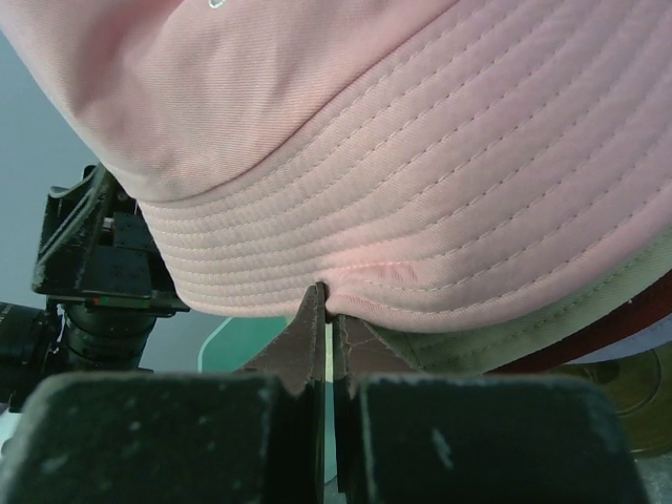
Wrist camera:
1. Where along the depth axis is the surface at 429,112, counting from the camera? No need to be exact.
108 mm
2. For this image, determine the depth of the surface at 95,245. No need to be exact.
223 mm
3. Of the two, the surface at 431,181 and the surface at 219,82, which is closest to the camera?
the surface at 431,181
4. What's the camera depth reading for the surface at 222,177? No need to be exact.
141 mm
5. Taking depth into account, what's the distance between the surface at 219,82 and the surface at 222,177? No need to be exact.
31 mm
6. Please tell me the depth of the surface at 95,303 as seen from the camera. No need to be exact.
240 mm
